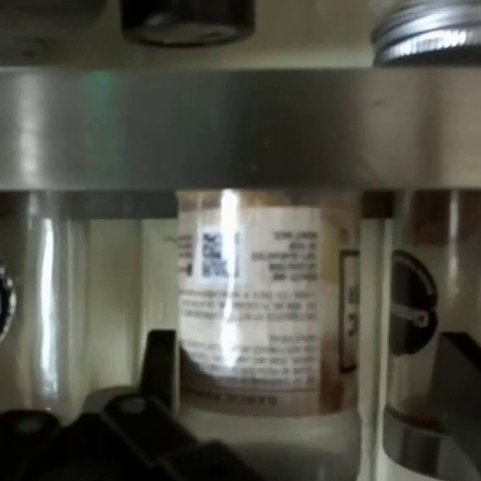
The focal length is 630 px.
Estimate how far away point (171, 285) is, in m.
0.22
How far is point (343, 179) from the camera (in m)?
0.13
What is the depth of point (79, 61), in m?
0.20
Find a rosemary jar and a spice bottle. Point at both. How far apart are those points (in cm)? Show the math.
Rosemary jar: at (2, 326), depth ≈ 14.8 cm
Spice bottle: at (267, 309), depth ≈ 13.4 cm
Gap in the image plane ≈ 6.1 cm
Depth gap = 14.8 − 13.4 = 1.4 cm
Straight-line distance = √(gap in the image plane² + depth gap²) = √(6.1² + 1.4²) = 6.3 cm
